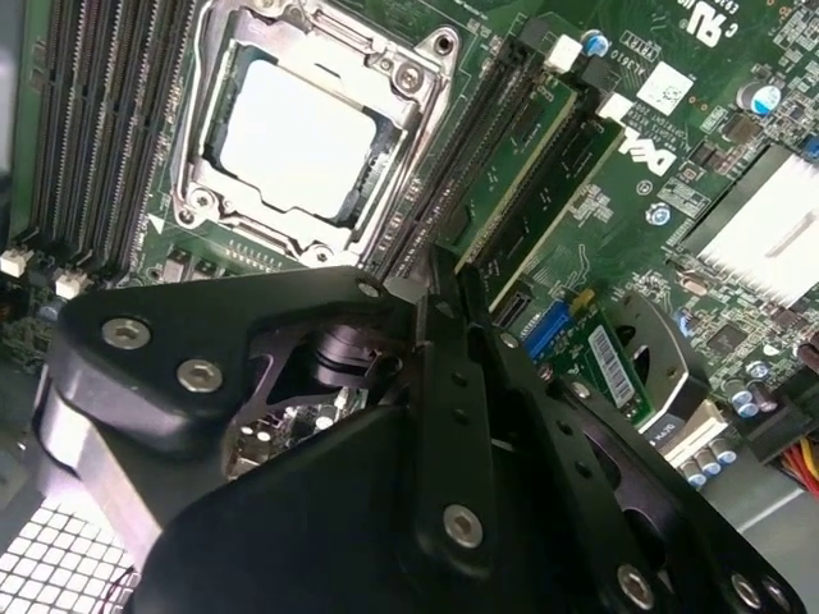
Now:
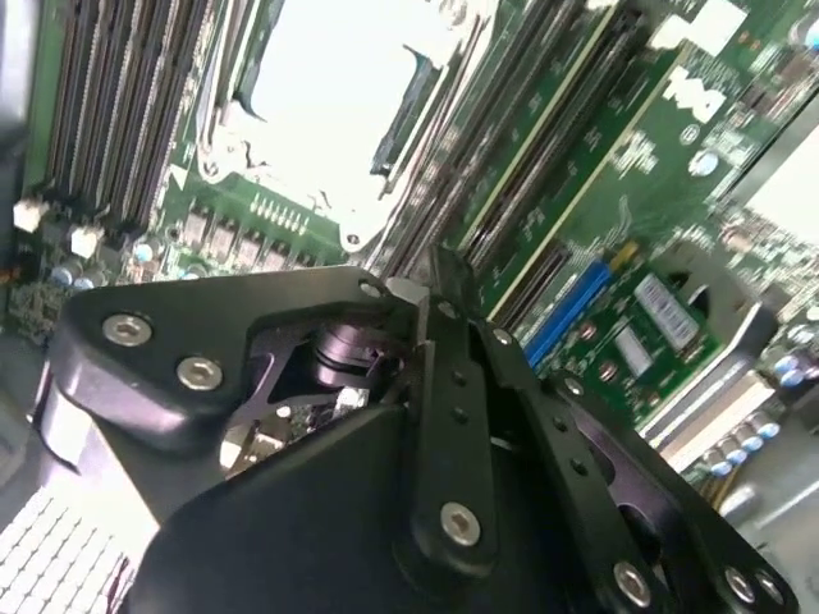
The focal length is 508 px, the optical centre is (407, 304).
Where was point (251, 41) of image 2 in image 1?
[219, 103]
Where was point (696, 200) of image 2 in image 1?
[653, 247]
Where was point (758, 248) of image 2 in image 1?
[713, 291]
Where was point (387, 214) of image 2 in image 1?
[355, 260]
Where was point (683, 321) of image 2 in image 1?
[625, 379]
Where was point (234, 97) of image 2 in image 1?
[205, 152]
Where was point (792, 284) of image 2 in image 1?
[746, 324]
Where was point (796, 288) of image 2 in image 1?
[750, 329]
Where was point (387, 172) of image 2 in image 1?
[353, 221]
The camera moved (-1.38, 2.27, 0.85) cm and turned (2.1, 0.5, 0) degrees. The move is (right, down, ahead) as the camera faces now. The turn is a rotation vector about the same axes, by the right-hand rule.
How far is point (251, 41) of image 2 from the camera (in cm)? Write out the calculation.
Match in image 1: (219, 103)
Lens distortion: small
With the camera's turn undone = (219, 103) rotated by (-2.1, -0.5, 0) degrees = (217, 124)
Parallax in y = 124 - 41 = 83 px
Pixels from centre = 124 - 304 = -180 px
Depth = (focal length * move down - pixels from centre * move ahead) / parallax = (508 * 2.27 - (-180) * 0.85) / 83 = (1153.16 - (-153)) / 83 = 1306.16 / 83 = 15.7 cm
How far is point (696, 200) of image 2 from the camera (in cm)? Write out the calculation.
Match in image 1: (653, 247)
Lens distortion: small
With the camera's turn undone = (653, 247) rotated by (-2.1, -0.5, 0) degrees = (647, 266)
Parallax in y = 266 - 200 = 66 px
Pixels from centre = 266 - 304 = -38 px
Depth = (focal length * move down - pixels from centre * move ahead) / parallax = (508 * 2.27 - (-38) * 0.85) / 66 = (1153.16 - (-32.3)) / 66 = 1185.46 / 66 = 18.0 cm
